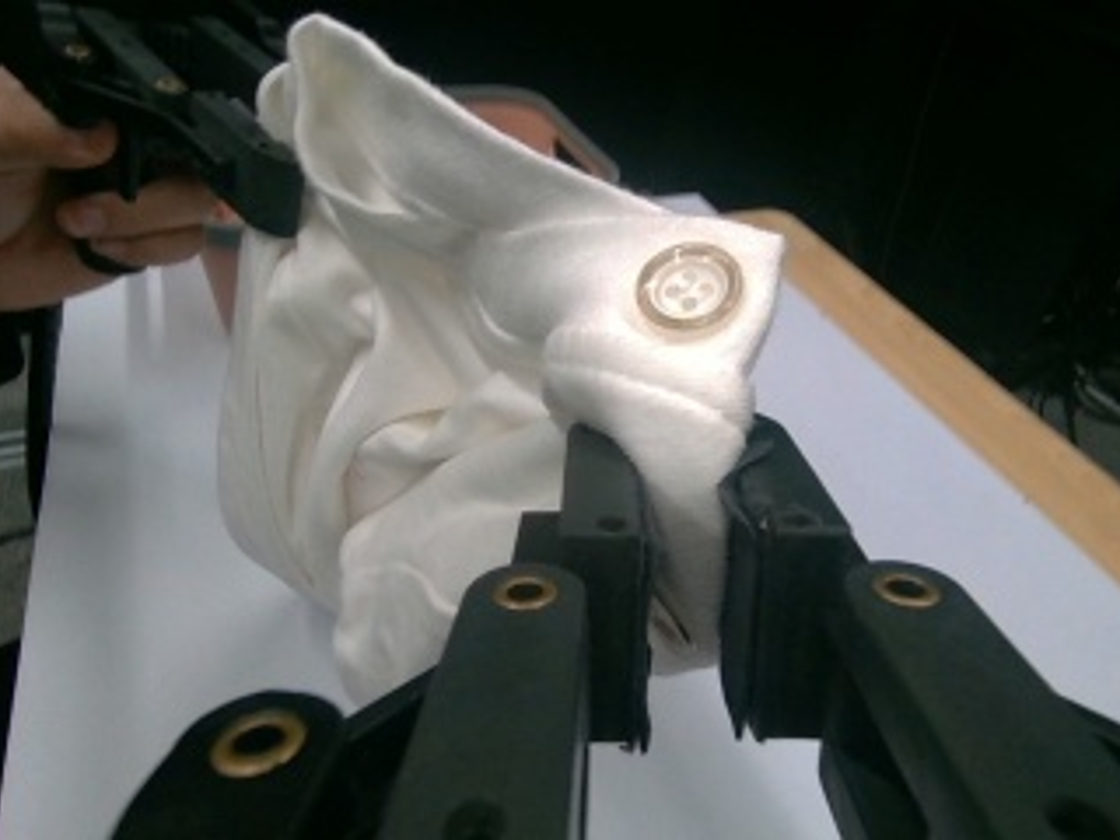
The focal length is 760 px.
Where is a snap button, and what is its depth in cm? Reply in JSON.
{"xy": [691, 274], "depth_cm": 10.0}
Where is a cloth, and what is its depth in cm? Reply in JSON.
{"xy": [488, 306], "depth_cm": 14.5}
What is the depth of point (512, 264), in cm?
13.3
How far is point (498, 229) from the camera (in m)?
0.14
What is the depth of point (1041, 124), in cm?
135.0
